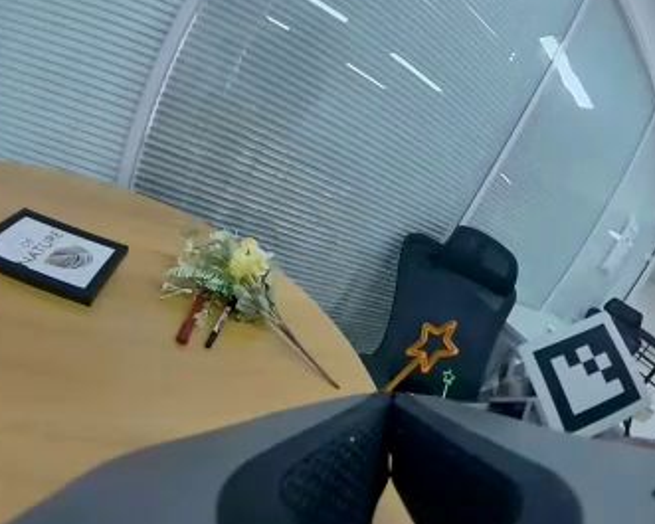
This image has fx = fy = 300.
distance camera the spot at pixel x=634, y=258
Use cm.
182
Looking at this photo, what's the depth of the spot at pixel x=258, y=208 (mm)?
881
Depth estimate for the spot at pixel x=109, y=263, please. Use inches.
16
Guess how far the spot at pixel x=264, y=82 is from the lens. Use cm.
71
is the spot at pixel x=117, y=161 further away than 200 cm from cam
nope
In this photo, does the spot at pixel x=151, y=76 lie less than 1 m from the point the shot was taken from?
yep
